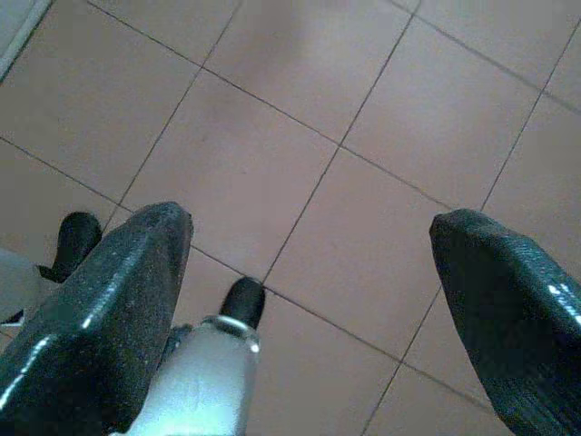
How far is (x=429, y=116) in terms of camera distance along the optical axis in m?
0.71

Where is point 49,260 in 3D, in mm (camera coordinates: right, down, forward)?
(-429, 83, 651)

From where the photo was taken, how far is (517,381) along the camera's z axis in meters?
0.07

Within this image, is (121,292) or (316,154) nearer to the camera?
(121,292)

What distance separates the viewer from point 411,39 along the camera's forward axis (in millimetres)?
719

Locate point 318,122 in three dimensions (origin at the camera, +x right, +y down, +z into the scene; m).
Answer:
(0.052, -0.175, 0.702)

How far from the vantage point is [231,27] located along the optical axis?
705 mm

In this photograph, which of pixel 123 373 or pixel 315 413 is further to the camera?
pixel 315 413

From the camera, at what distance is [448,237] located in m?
0.09

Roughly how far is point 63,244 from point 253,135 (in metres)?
0.39

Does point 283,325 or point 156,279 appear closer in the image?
point 156,279

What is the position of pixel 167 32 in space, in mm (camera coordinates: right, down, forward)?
(-235, -346, 699)

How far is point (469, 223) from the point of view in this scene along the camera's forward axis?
8.5 centimetres

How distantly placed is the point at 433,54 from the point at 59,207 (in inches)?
29.97

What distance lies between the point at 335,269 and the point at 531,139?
0.47 meters

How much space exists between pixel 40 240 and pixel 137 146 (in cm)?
23.8

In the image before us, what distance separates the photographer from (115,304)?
0.197ft

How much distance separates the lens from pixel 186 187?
0.68 meters

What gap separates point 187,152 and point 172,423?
568 mm

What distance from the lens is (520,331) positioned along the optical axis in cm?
6.4

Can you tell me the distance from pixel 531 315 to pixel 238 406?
17.7 centimetres
